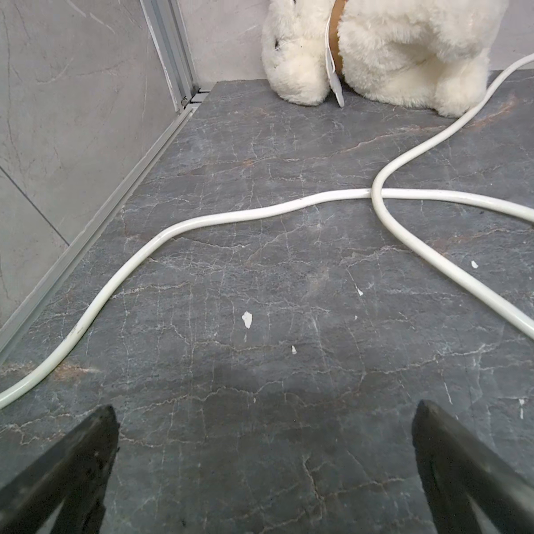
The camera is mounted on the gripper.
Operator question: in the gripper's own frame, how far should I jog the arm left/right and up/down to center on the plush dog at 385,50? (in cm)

11 cm to the right, 12 cm up

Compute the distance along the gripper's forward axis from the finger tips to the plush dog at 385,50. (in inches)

10 in

